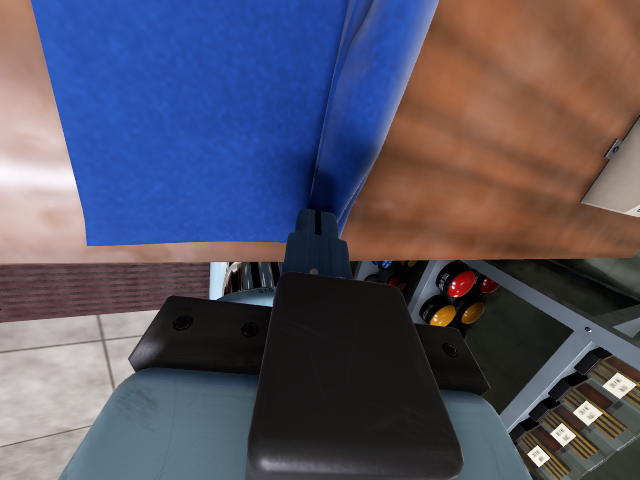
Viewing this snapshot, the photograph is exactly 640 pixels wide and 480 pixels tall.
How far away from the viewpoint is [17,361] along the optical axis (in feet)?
3.09

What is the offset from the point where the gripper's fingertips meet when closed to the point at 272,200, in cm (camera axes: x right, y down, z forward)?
(-3.2, -2.2, 1.7)

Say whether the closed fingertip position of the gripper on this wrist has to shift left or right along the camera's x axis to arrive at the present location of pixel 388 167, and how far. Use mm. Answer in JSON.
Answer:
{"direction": "right", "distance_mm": 63}

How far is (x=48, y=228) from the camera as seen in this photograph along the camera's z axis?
0.442 ft

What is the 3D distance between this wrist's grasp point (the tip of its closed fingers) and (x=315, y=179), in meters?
0.04

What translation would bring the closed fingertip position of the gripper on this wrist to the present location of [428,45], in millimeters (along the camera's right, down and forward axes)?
(81, -130, 8)

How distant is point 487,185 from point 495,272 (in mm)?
495

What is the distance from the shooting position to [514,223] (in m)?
0.31

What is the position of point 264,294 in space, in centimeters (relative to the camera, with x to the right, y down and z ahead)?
(-14.7, 14.5, 61.9)

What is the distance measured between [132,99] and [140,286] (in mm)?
1117

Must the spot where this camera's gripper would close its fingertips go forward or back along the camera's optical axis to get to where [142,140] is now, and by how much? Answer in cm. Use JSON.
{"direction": "back", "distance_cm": 2.7}

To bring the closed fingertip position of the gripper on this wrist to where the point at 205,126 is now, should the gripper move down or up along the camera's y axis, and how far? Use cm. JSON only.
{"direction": "up", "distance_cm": 6.0}

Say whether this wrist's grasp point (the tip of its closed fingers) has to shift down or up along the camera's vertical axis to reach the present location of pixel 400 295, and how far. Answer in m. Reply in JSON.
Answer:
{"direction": "down", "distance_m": 0.022}

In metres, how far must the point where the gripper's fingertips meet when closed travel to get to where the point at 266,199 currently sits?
0.04

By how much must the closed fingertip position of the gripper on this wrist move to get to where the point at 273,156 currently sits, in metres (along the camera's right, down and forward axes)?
(-0.028, -0.050, 0.003)

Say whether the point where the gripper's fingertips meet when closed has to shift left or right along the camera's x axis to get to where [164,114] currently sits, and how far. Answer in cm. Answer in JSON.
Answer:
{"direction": "left", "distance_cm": 8.3}

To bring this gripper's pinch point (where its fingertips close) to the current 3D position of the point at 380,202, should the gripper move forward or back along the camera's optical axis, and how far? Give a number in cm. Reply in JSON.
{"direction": "forward", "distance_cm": 5.6}

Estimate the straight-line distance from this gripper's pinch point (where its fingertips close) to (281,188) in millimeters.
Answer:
42

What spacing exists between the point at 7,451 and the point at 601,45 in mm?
2307

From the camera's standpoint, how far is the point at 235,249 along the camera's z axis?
18.3 cm
